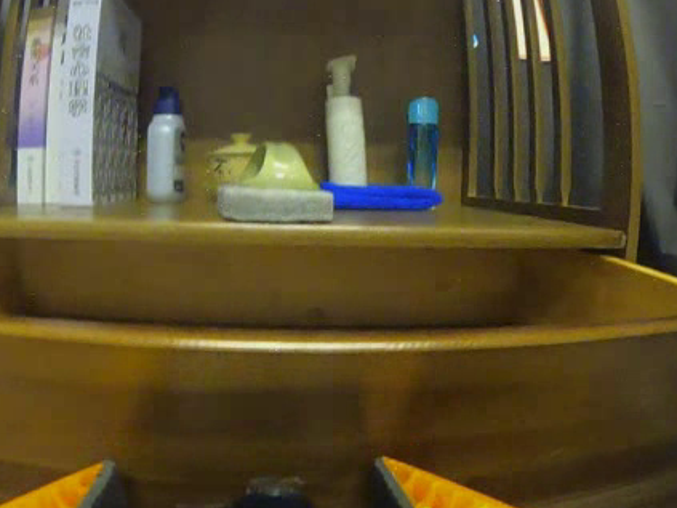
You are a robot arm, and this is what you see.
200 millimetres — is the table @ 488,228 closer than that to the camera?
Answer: Nope.
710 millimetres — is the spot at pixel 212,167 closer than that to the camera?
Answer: Yep.
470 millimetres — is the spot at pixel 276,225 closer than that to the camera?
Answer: Yep.
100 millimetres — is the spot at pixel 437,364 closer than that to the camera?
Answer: Nope.
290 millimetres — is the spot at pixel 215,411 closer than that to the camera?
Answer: Yep.
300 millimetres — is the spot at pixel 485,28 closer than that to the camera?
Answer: Nope.
